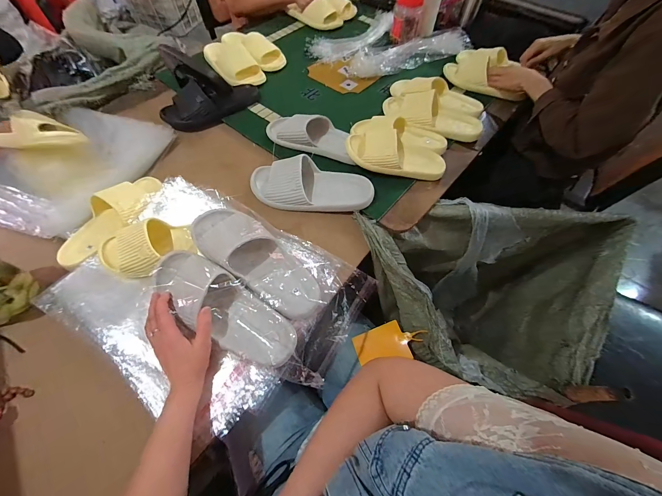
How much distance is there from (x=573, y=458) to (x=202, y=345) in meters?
0.443

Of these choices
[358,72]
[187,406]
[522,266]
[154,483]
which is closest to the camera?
[154,483]

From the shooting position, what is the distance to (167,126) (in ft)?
2.459

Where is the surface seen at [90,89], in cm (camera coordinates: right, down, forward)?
(-69.0, -45.5, 80.7)

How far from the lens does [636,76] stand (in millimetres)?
589

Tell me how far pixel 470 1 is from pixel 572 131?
2.151 ft

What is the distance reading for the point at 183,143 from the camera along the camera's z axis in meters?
0.731

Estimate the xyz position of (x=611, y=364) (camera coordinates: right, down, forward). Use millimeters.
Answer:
(684, 284, 686)

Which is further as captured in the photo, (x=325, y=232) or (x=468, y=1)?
(x=468, y=1)

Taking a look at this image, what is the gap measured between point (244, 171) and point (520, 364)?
0.835m

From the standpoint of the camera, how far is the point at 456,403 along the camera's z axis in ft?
0.942

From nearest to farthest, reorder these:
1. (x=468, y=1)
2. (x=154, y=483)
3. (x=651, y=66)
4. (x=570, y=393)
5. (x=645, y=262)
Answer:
(x=154, y=483)
(x=570, y=393)
(x=651, y=66)
(x=468, y=1)
(x=645, y=262)

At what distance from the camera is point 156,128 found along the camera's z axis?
2.411ft

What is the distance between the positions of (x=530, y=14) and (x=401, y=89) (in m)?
0.574

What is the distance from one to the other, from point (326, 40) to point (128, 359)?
1094 mm

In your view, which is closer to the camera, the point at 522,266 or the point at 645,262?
the point at 522,266

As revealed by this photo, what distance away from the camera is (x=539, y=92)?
2.442ft

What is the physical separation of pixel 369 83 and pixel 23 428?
1.101 meters

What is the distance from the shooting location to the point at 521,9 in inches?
37.64

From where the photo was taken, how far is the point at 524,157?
2.809 feet

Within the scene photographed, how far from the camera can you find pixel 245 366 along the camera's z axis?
0.470 meters

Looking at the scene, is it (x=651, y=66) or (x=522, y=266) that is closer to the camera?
(x=651, y=66)

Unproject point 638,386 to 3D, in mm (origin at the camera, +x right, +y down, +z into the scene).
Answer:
(724, 326, 664)
